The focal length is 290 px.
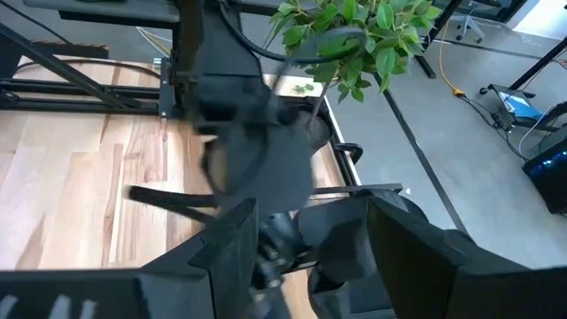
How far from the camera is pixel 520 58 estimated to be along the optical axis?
155.25 inches

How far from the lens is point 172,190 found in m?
0.58

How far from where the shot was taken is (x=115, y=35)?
1988mm

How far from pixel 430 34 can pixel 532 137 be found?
1.47 meters

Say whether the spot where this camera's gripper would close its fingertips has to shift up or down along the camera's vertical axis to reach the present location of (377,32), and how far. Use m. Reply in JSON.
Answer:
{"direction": "up", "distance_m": 0.185}

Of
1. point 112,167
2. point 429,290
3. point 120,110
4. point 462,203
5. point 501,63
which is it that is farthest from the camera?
point 501,63

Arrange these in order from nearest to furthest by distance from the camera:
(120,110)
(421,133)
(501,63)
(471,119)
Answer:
(120,110) → (421,133) → (471,119) → (501,63)

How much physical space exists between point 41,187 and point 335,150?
621mm

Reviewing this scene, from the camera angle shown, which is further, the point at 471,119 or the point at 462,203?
the point at 471,119

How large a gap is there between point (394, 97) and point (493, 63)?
210.7 centimetres

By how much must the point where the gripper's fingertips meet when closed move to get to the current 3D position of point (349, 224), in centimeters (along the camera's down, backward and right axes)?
(3.8, -14.6, 4.3)

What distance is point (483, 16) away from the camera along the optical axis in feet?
14.12

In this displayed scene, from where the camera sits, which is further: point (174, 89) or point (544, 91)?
point (544, 91)

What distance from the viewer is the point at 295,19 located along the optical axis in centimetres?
40.9

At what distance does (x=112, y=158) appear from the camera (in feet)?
1.90

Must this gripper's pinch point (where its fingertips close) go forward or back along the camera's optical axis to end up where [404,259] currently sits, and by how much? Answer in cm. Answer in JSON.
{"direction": "back", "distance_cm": 3.1}

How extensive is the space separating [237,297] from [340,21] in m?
0.39

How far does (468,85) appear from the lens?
3.14 meters

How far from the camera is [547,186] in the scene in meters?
2.32

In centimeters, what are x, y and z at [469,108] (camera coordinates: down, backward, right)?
(-52.2, -288.0, 180.9)

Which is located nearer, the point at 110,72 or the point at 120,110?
the point at 120,110

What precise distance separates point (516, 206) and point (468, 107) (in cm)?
111.6

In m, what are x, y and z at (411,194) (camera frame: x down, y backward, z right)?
(0.235, -1.988, 0.846)

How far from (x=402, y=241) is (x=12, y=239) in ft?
1.99

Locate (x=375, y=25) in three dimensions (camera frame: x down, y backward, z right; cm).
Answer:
(-17.6, -37.3, 11.2)

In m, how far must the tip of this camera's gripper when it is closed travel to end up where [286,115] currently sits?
0.15

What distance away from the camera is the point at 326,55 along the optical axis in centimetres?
40.6
